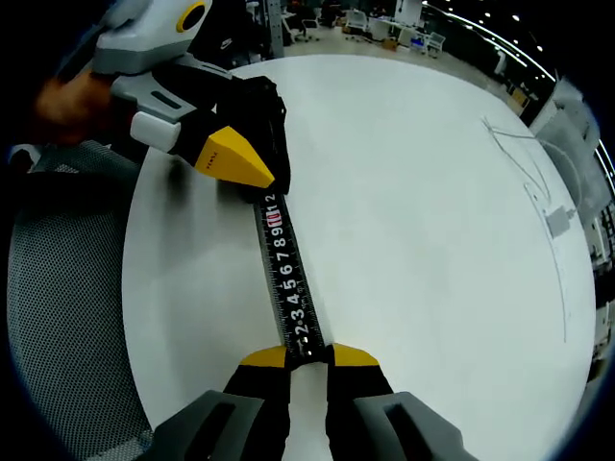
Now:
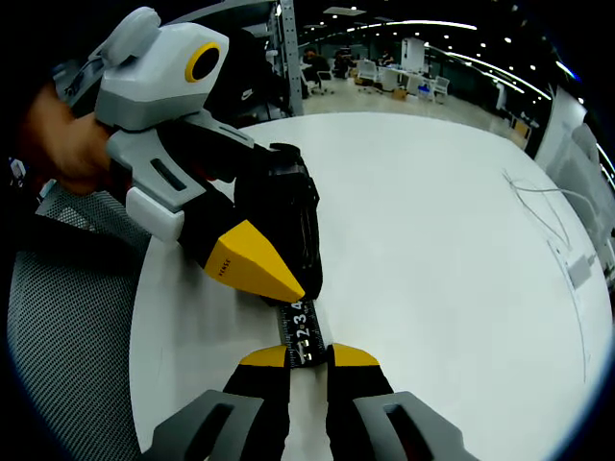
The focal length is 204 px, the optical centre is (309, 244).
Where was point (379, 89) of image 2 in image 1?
[368, 38]
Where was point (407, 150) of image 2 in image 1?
[384, 87]
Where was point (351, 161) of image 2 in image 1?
[326, 94]
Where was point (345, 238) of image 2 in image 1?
[317, 154]
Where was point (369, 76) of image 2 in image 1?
[358, 25]
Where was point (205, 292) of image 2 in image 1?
[190, 209]
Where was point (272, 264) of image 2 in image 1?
[248, 154]
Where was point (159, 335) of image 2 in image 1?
[150, 258]
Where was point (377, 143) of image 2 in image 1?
[354, 80]
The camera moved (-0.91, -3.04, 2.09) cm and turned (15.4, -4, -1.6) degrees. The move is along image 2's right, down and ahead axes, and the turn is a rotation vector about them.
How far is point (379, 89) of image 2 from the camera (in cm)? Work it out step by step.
Same point in image 1: (368, 38)
Lens distortion: too large to triangulate
Estimated depth ≈ 297.3 cm
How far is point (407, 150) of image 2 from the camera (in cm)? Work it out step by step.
Same point in image 1: (384, 87)
Lens distortion: too large to triangulate
Estimated depth ≈ 28.0 cm
